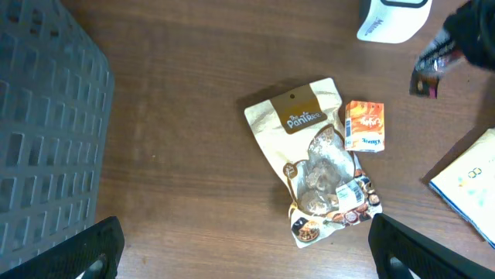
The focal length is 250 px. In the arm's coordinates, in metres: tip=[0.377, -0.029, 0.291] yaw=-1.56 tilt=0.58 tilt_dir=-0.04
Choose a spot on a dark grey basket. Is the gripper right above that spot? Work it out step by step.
Dark grey basket: at (57, 82)
Where the gripper would land: (239, 185)
Offset right in the picture: about -0.189 m
Offset up in the picture: about 0.109 m
Picture right, in the arm's axes = (cos(yaw), sin(yaw)) = (cos(-1.56), sin(-1.56)) = (0.011, -1.000)
Picture up, in the arm's axes = (-sin(yaw), cos(yaw)) = (1.000, 0.011)
Move = offset right * picture right + offset up * picture up = -0.189 * (0.011, -1.000) + 0.109 * (1.000, 0.011) = (0.107, 0.190) m
New position = tip + move = (0.377, -0.029) + (0.107, 0.190) = (0.484, 0.161) m
Distance to move = sqrt(0.107^2 + 0.190^2) = 0.218 m
Lined up (within 0.02 m)? 0.218 >= 0.02, so no
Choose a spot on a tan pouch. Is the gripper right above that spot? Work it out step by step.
Tan pouch: at (295, 121)
Where the gripper would land: (239, 185)
Offset right in the picture: about 0.080 m
Offset up in the picture: about 0.096 m
Picture right, in the arm's axes = (cos(yaw), sin(yaw)) = (cos(-1.56), sin(-1.56)) = (0.011, -1.000)
Picture up, in the arm's axes = (-sin(yaw), cos(yaw)) = (1.000, 0.011)
Move = offset right * picture right + offset up * picture up = 0.080 * (0.011, -1.000) + 0.096 * (1.000, 0.011) = (0.097, -0.079) m
New position = tip + move = (0.377, -0.029) + (0.097, -0.079) = (0.474, -0.108) m
Distance to move = sqrt(0.097^2 + (-0.079)^2) = 0.125 m
Lined up (within 0.02 m)? 0.125 >= 0.02, so no
